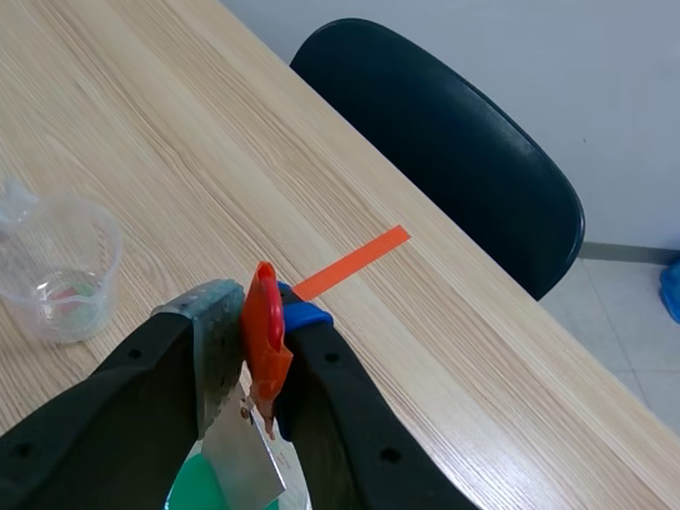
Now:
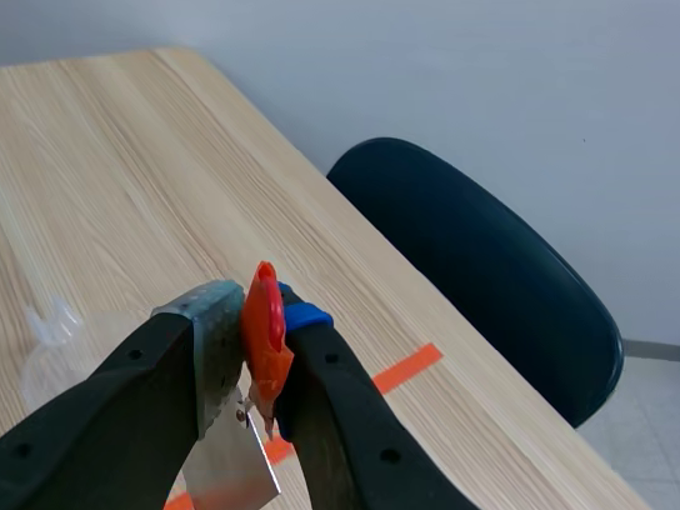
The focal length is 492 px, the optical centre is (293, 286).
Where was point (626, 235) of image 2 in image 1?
[595, 133]
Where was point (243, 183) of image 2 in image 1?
[201, 72]
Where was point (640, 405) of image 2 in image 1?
[602, 304]
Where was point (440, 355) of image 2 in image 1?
[408, 236]
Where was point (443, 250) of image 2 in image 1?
[410, 135]
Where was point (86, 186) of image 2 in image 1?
[33, 78]
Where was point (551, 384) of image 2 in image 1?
[516, 261]
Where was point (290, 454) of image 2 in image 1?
hidden
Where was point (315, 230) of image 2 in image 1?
[279, 119]
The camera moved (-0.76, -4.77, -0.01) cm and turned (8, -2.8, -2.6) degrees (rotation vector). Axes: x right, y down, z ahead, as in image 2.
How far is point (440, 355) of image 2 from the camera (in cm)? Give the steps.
Same point in image 1: (408, 236)
Lens distortion: small
Without the rotation = (408, 236) rotated by (-8, 2.8, 2.6) degrees = (434, 311)
Shift in y = 311 - 355 = -44 px
Pixels from centre = 311 - 286 = 25 px
Depth = (focal length * move down - pixels from centre * move ahead) / shift = (492 * (-4.77) - 25 * (-0.01)) / (-44) = (-2346.84 - (-0.25)) / (-44) = -2346.59 / (-44) = 53.3 cm
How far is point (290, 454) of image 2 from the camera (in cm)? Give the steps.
Same point in image 1: hidden, so can't triangulate
Depth by eye: about 42.5 cm
